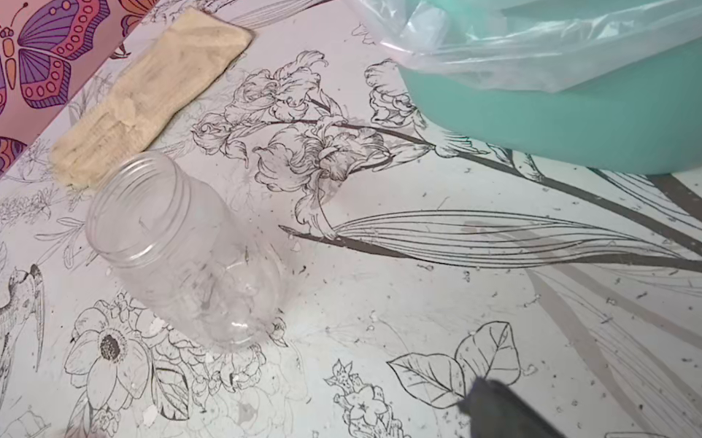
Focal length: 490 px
Input: Give the depth of the surface at x=79, y=95 relative to the camera. Report lengths in cm.
Output: ~56.1 cm
Input: Give the depth of the surface at x=689, y=273 relative to the camera. Report lengths in cm.
Output: ~29.0 cm
Input: Give the depth of the surface at x=461, y=184 relative to the camera. Report lengths in cm.
Output: ~34.7 cm
Input: Give the depth of the surface at x=314, y=57 relative to the camera. Report lengths in cm.
Output: ~45.1 cm
Input: Give the depth of the surface at x=116, y=337 relative to the camera. Report lengths in cm.
Output: ~36.8 cm
